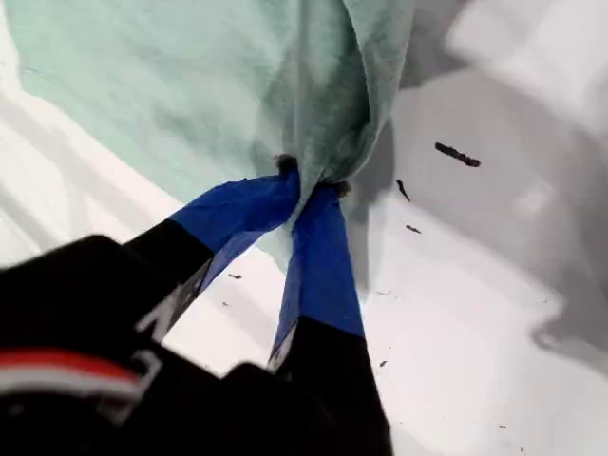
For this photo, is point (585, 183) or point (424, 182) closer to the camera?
point (585, 183)
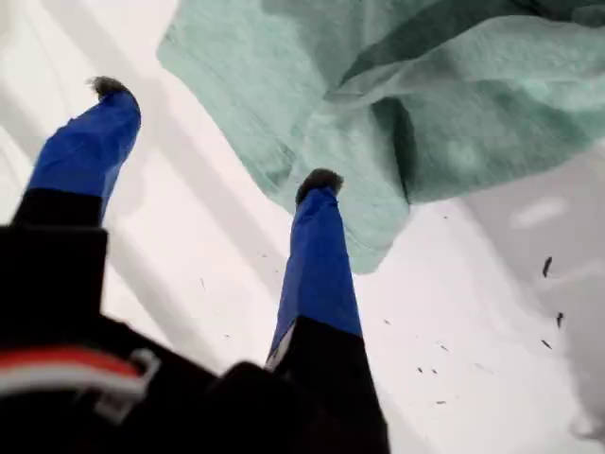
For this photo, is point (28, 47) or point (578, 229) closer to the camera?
point (578, 229)
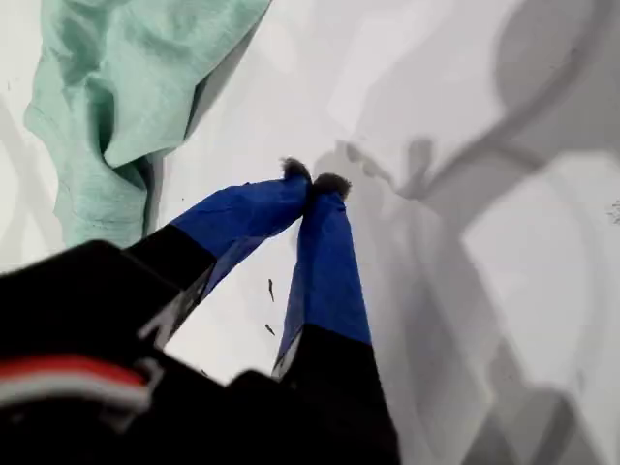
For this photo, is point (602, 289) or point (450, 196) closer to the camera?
point (602, 289)
